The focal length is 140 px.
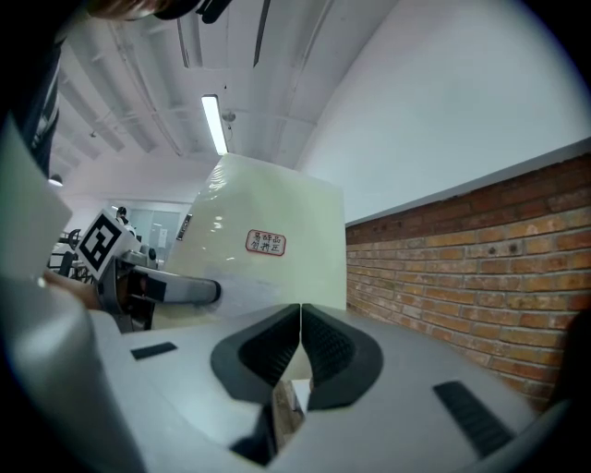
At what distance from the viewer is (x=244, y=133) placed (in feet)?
6.850

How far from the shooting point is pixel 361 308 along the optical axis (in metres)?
0.885

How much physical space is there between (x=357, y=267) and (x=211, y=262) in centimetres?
103.5

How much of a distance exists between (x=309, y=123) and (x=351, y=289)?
2.317 meters

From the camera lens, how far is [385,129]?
2.004ft

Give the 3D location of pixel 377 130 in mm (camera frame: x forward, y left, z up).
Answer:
(673, -473, 633)

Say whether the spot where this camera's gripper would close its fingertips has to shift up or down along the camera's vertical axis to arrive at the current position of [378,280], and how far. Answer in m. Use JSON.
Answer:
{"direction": "down", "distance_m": 0.244}

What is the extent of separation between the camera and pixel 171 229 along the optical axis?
2473mm

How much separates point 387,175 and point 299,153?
2.385 meters

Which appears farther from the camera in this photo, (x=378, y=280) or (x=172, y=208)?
(x=172, y=208)

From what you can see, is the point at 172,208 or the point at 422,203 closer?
the point at 422,203

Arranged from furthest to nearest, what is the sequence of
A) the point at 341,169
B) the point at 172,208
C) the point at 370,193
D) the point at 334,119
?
1. the point at 172,208
2. the point at 334,119
3. the point at 341,169
4. the point at 370,193

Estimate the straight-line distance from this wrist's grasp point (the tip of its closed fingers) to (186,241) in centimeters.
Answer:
15.9

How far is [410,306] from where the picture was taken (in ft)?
1.797

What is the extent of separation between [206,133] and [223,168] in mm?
3187

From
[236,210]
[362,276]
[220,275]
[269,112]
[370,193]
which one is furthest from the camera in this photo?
[269,112]

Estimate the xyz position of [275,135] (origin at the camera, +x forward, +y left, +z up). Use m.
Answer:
(2.131, 0.431, 1.734)

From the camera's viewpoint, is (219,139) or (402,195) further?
(219,139)

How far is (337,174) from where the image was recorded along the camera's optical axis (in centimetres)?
114.5

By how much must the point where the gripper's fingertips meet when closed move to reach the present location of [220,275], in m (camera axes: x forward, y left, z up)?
(0.046, 0.090, 0.002)

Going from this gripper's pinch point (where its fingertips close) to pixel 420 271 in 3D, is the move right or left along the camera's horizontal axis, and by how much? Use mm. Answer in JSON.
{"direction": "right", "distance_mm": 590}

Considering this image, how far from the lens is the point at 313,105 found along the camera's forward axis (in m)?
1.515

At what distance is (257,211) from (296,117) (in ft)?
7.597

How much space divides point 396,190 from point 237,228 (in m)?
0.704

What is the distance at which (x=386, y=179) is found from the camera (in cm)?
63.5

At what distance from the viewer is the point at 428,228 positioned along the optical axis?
1.709 ft

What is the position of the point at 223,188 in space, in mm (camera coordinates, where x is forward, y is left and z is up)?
(194, 118, 69)
